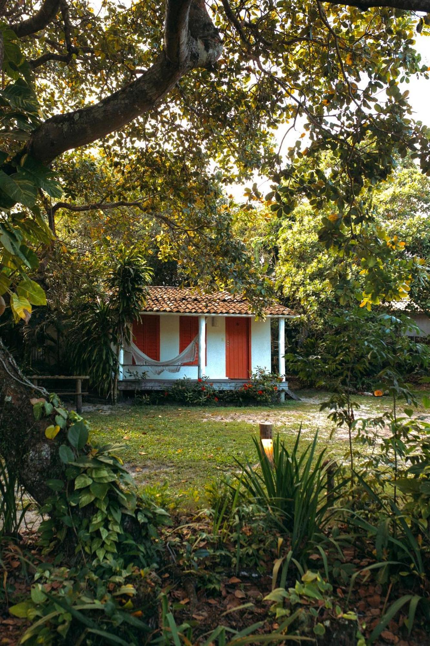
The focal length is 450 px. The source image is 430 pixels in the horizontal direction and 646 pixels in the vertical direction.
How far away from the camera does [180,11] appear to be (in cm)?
259

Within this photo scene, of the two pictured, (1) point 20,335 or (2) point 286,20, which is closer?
(2) point 286,20

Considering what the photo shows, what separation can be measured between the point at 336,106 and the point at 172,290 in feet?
39.0

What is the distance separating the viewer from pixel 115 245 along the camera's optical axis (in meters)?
8.93

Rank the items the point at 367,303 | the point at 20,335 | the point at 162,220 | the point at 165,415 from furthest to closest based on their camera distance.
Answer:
the point at 20,335 → the point at 165,415 → the point at 162,220 → the point at 367,303

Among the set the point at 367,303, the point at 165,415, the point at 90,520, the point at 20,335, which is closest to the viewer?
the point at 90,520

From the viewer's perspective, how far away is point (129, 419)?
9344 mm

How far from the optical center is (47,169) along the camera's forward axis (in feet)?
7.14

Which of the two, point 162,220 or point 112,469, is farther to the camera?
point 162,220

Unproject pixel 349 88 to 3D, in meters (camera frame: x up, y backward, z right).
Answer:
(1.78, -3.40, 1.02)

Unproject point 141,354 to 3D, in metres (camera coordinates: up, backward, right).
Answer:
(-0.89, -12.55, -2.07)

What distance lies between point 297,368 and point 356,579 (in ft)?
4.36

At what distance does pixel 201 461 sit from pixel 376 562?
3.58 meters

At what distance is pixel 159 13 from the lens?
5.18 metres

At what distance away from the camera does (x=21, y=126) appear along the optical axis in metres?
1.99

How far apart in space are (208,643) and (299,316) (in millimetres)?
13148

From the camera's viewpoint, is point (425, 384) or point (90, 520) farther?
point (425, 384)

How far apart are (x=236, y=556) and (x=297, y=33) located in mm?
4737

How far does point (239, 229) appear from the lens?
53.4 ft

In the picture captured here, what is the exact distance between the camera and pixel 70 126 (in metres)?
2.87

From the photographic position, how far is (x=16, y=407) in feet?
8.01

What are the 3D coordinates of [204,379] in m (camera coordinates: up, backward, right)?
(-1.65, -13.09, -0.31)

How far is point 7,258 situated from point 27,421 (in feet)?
3.09
